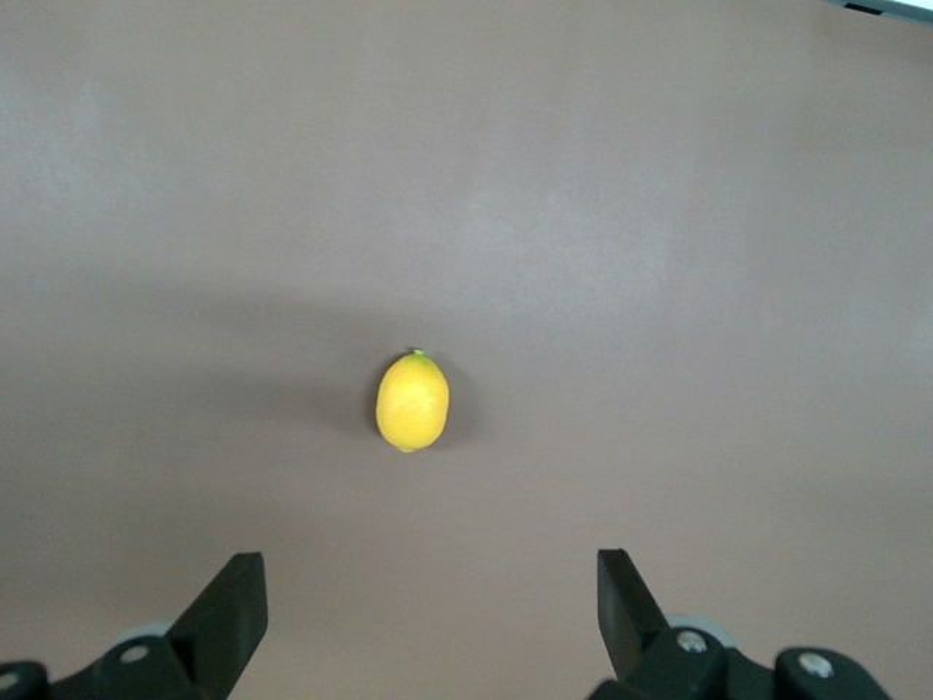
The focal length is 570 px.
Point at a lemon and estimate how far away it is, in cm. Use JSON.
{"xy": [413, 400], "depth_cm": 48.6}
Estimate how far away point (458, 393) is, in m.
0.533
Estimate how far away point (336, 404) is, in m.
0.526
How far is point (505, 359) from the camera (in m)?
0.532
